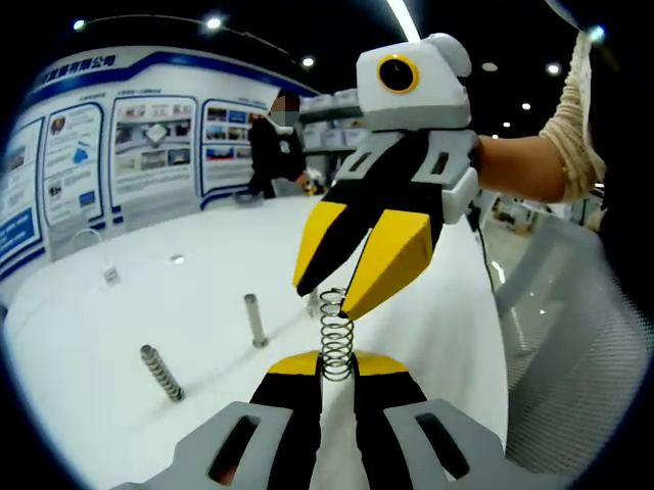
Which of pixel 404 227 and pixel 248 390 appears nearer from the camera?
pixel 404 227

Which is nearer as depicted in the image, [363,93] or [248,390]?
[363,93]

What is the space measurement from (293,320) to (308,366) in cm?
16.1

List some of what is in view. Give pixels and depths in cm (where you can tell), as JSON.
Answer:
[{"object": "spring-covered pin", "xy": [162, 372], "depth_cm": 10.6}, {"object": "small steel spring", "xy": [335, 331]}, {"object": "bare pin", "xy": [253, 317], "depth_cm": 18.3}]

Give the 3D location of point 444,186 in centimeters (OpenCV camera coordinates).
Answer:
(5.1, -2.9, 8.5)

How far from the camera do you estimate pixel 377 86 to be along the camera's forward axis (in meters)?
0.110

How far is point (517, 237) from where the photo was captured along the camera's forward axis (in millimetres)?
3317

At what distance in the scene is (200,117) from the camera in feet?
5.341

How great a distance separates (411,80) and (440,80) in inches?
0.73

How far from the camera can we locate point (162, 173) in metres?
1.483

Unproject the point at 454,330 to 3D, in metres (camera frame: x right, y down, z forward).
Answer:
(0.144, 0.094, 0.212)

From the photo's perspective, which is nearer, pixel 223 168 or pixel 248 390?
pixel 248 390

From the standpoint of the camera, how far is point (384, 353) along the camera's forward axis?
190 millimetres

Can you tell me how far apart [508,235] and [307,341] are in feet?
16.332

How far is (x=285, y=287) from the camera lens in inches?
12.27

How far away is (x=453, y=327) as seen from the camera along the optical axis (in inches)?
8.58

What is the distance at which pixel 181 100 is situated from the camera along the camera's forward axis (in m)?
1.359

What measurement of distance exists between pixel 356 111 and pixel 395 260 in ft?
9.435
